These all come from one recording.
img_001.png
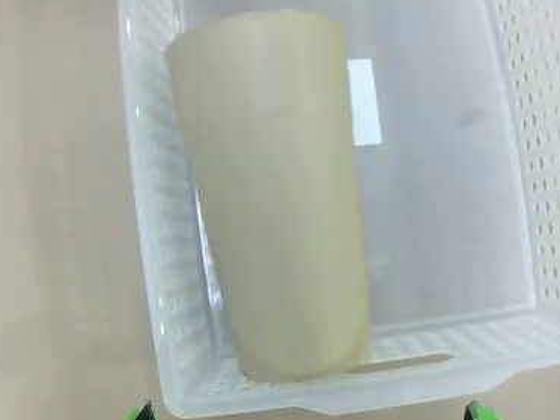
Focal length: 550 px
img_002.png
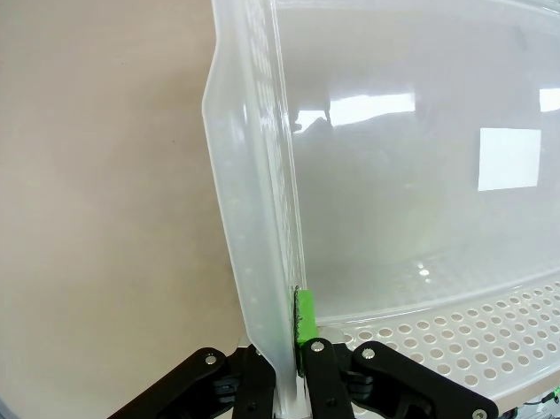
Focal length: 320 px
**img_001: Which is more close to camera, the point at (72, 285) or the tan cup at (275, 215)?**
the tan cup at (275, 215)

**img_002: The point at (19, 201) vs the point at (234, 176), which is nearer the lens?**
the point at (234, 176)

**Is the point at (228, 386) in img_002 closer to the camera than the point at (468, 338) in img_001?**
yes

